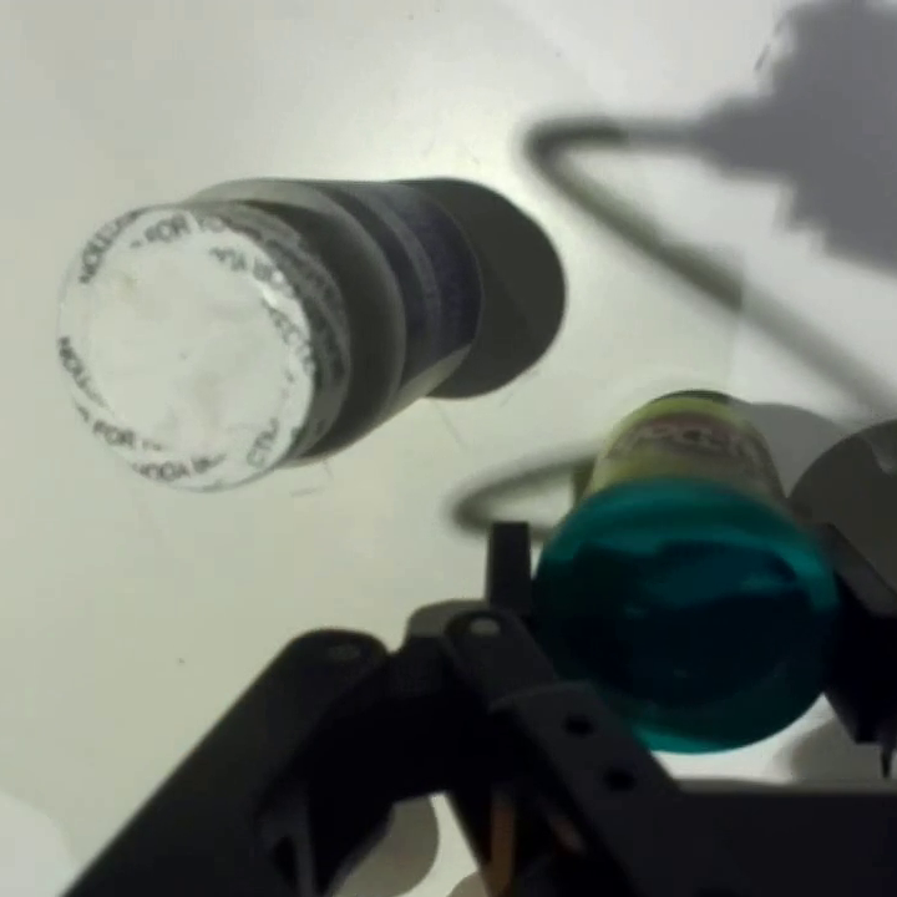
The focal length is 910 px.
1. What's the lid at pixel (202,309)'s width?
It's about 4.1 centimetres across.
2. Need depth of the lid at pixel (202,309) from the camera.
12.2 centimetres from the camera.
